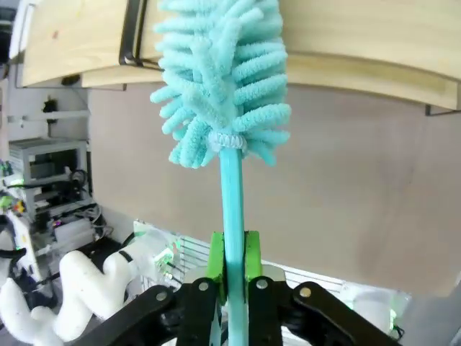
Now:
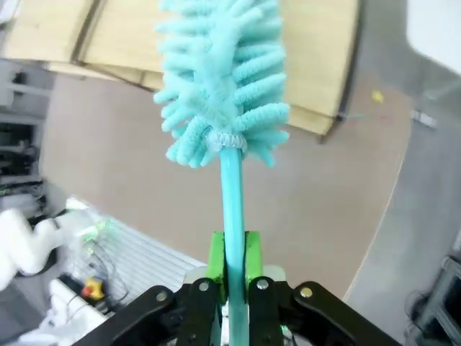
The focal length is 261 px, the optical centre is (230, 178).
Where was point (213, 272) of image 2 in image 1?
on the gripper
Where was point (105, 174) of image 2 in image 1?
[176, 194]
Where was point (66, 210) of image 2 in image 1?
[135, 234]
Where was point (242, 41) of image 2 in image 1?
moved
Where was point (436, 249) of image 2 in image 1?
out of view
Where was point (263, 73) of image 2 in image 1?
moved
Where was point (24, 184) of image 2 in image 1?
[77, 210]
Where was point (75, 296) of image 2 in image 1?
hidden
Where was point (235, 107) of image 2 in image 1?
moved
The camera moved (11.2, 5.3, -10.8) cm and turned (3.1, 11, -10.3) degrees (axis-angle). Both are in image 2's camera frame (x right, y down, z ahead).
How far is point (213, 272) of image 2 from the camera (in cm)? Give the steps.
Same point in image 1: it moves with the camera, so can't triangulate
Estimated depth ≈ 11.1 cm
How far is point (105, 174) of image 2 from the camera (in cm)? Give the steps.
Same point in image 1: (176, 194)
Lens distortion: too large to triangulate
Estimated depth ≈ 78.0 cm
